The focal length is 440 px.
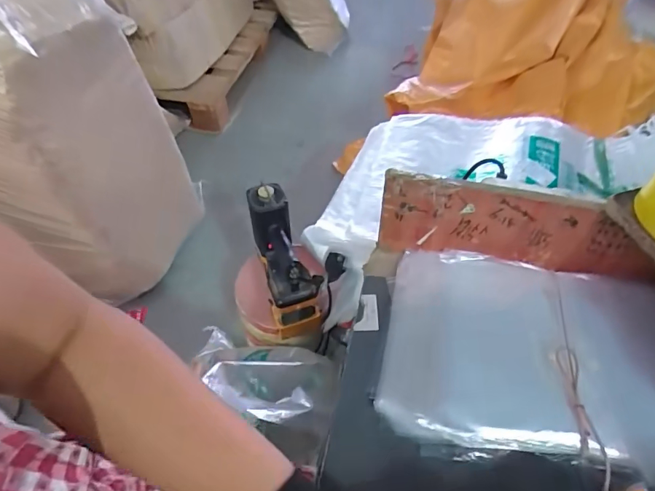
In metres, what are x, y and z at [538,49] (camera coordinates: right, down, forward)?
(0.650, -0.604, 1.286)

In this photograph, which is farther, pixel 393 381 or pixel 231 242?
pixel 231 242

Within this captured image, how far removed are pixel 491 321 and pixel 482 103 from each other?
91.5 centimetres

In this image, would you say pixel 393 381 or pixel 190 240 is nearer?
pixel 393 381

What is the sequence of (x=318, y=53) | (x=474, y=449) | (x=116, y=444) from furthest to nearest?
(x=318, y=53) > (x=474, y=449) > (x=116, y=444)

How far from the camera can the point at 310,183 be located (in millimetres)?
1387

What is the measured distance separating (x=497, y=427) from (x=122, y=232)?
868 mm

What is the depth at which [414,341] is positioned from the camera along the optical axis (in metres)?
0.47

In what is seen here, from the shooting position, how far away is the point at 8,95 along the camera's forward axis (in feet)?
2.53

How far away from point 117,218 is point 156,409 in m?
0.76

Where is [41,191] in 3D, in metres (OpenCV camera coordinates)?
(-0.505, -0.097, 0.848)

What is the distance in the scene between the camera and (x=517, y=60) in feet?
4.07

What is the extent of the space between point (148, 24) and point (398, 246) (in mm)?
1184

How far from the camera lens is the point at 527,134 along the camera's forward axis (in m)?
0.85

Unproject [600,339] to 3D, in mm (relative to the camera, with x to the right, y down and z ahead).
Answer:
(311, 107, 465)

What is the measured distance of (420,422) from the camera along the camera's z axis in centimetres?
41.2

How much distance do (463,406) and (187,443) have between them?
0.811 ft

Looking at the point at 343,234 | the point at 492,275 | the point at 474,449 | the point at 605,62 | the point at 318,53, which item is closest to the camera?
the point at 474,449

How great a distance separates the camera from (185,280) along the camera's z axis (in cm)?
118.4

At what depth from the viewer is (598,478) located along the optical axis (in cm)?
38.2

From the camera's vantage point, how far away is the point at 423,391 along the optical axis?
428 mm

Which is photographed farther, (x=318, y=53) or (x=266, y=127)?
(x=318, y=53)

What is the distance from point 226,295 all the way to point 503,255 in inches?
30.64
